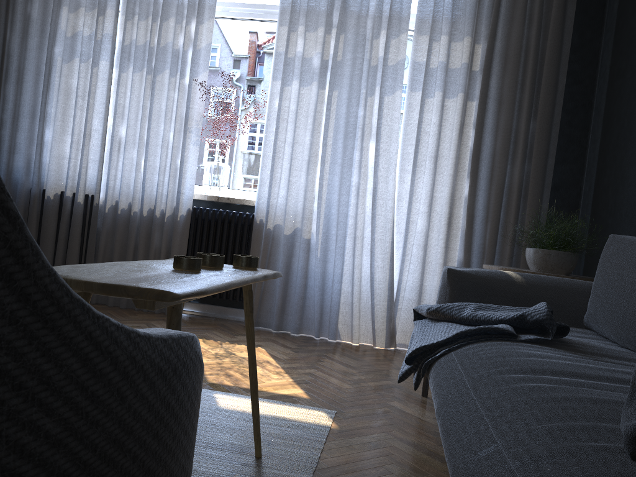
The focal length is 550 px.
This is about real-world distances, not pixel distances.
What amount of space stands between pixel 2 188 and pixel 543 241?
2.77 meters

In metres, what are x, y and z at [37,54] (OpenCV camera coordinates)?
(-1.95, -1.34, 3.83)

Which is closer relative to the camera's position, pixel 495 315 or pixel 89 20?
pixel 495 315

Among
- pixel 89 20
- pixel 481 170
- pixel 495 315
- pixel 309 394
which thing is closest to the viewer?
pixel 495 315

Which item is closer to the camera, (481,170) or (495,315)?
(495,315)

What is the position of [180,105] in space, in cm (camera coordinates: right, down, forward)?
(-91, -93, 364)

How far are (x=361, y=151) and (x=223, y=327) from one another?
4.65 feet

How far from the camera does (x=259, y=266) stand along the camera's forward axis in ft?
11.7

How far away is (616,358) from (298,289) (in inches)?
86.3

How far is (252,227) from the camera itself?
144 inches

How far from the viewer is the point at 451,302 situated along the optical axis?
229 centimetres

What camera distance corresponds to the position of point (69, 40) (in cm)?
379

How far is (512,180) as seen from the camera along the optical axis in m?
3.37

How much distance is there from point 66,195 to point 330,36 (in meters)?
2.09

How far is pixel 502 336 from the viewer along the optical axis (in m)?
1.63

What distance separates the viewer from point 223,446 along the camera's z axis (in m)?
1.64

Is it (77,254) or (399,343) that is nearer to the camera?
(399,343)

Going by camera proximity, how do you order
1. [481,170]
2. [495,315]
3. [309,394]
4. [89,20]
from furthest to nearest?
[89,20] → [481,170] → [309,394] → [495,315]

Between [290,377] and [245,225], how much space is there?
55.9 inches

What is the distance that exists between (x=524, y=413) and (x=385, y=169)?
259 cm

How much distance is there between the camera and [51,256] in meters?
3.85

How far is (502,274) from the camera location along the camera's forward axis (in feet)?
7.58

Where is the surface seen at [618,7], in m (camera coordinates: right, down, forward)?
(1.78, -1.42, 3.26)
